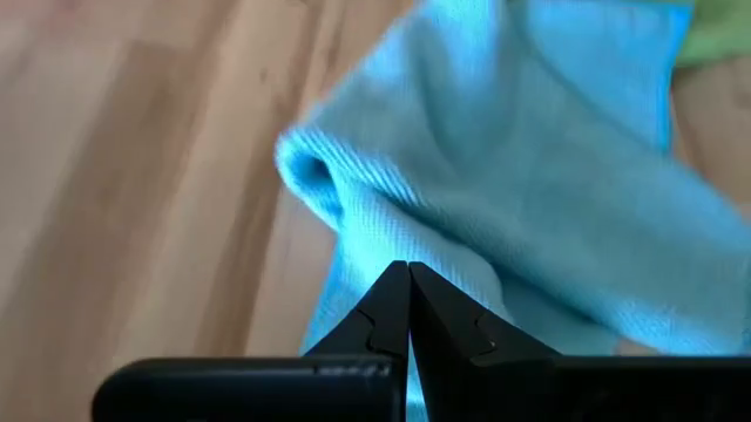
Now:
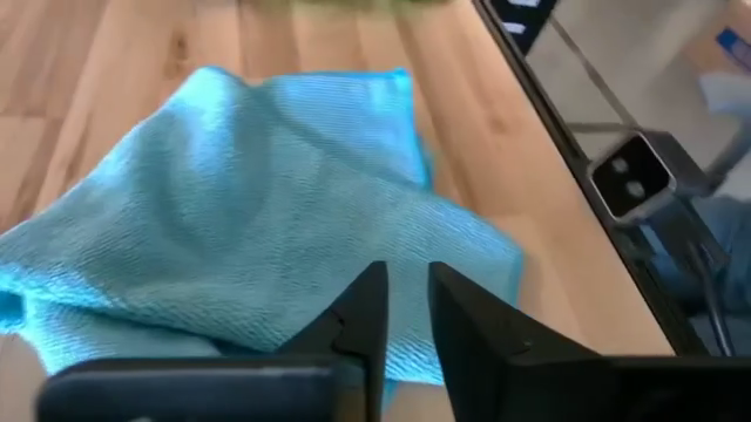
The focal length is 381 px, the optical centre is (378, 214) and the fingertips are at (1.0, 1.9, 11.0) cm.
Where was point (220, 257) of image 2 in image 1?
[479, 176]
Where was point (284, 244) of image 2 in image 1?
[532, 177]
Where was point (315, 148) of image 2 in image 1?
[558, 86]
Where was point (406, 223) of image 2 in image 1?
[645, 183]
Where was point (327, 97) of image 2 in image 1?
[582, 30]
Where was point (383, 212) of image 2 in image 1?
[621, 167]
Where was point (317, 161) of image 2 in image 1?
[560, 100]
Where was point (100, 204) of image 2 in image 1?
[382, 100]
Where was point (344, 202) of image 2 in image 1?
[584, 147]
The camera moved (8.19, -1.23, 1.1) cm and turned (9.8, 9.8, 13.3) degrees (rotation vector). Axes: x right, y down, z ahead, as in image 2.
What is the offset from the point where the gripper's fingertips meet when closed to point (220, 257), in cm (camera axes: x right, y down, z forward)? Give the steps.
In image 1: (479, 176)
Lens distortion: small
Without the rotation = (479, 176) rotated by (-9.8, -9.8, -13.3) degrees = (408, 227)
Shift in x = 408 − 220 = 188 px
Pixels from centre = 408 − 378 = 30 px
Depth = (focal length × move right − pixels from centre × move ahead) ÷ shift = (381 × 8.19 − 30 × 1.1) ÷ 188 = (3120.39 − 33) ÷ 188 = 3087.39 ÷ 188 = 16.4 cm
Right of the camera = (x − centre x) × depth ÷ focal length = (220 − 378) × 16.4 ÷ 381 = -6.8 cm
Down from the camera = (y − centre y) × depth ÷ focal length = (257 − 214) × 16.4 ÷ 381 = 1.9 cm
From the fingertips = (right, down, depth) − fingertips = (-6.8, 1.9, 16.4) − (1.0, 1.9, 11.0) = (-7.8, 0.0, 5.4) cm
Would the fingertips close on that exact spot? no
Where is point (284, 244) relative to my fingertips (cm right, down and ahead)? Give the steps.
In image 1: (532, 177)
Lens distortion: small
Without the rotation = (532, 177) rotated by (-9.8, -9.8, -13.3) degrees = (455, 217)
Shift in x = 455 − 284 = 171 px
Pixels from centre = 455 − 378 = 77 px
Depth = (focal length × move right − pixels from centre × move ahead) ÷ shift = (381 × 8.19 − 77 × 1.1) ÷ 171 = (3120.39 − 84.7) ÷ 171 = 3035.69 ÷ 171 = 17.8 cm
Right of the camera = (x − centre x) × depth ÷ focal length = (284 − 378) × 17.8 ÷ 381 = -4.4 cm
Down from the camera = (y − centre y) × depth ÷ focal length = (244 − 214) × 17.8 ÷ 381 = 1.4 cm
From the fingertips = (right, down, depth) − fingertips = (-4.4, 1.4, 17.8) − (1.0, 1.9, 11.0) = (-5.4, -0.5, 6.8) cm
Would the fingertips close on that exact spot? no
